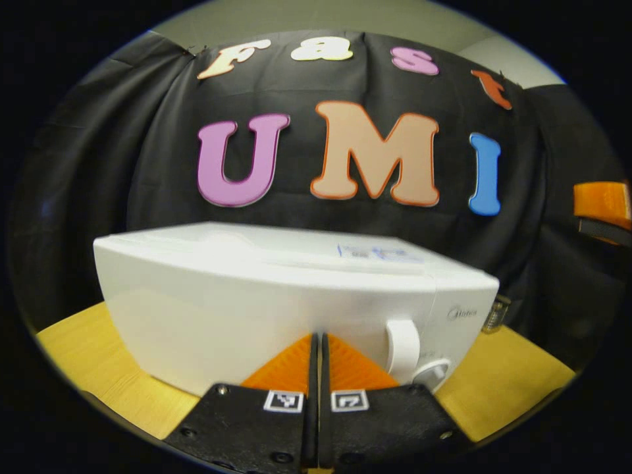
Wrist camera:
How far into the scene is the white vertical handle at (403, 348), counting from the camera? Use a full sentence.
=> In camera coordinates, the white vertical handle at (403, 348) has a depth of 0.111 m.
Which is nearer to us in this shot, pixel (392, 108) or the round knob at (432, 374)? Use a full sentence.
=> Between pixel (392, 108) and the round knob at (432, 374), the one that comes first in depth is the round knob at (432, 374).
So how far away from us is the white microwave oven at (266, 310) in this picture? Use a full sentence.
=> Relative to the camera, the white microwave oven at (266, 310) sits at a depth of 0.130 m.
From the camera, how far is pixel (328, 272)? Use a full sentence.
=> The camera's distance to pixel (328, 272) comes out to 0.145 m.
